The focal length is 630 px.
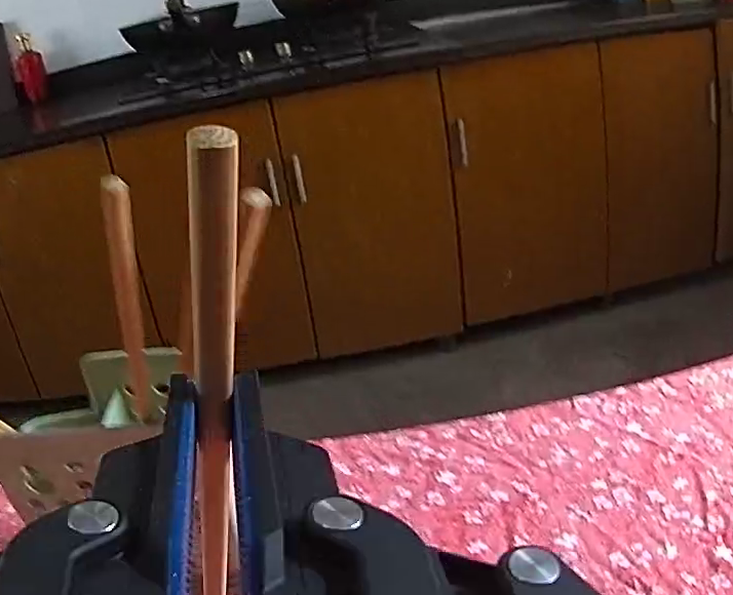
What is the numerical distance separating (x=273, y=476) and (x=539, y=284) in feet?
5.10

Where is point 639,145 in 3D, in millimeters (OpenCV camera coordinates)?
(694, -350, 1445)

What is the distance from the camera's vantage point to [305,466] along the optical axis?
9.6 cm

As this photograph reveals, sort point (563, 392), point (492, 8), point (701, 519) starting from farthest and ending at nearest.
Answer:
point (492, 8)
point (563, 392)
point (701, 519)

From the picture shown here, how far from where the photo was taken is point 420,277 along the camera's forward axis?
151.6 centimetres

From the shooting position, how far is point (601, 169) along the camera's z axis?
145.9cm

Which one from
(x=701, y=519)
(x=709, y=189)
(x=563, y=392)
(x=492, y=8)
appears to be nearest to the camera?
(x=701, y=519)

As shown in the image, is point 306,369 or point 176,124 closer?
point 176,124

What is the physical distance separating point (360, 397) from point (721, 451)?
1.17 meters

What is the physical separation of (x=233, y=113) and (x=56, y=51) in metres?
0.80

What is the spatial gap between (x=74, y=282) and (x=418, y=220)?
818 millimetres

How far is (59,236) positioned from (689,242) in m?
1.63

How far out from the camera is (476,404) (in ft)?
4.70

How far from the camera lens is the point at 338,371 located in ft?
5.27

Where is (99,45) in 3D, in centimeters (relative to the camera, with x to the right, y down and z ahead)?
(-76.6, -74.4, 163.9)

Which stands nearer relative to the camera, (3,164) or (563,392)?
(3,164)

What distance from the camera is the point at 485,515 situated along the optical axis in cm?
37.6

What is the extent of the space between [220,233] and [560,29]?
1438 millimetres

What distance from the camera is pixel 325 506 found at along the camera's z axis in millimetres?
83

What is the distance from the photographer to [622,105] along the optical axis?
139.2cm

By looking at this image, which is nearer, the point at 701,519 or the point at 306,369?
the point at 701,519

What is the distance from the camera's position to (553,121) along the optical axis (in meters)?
1.39

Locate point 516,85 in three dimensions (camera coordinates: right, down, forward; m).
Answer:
(0.351, -0.455, 1.335)
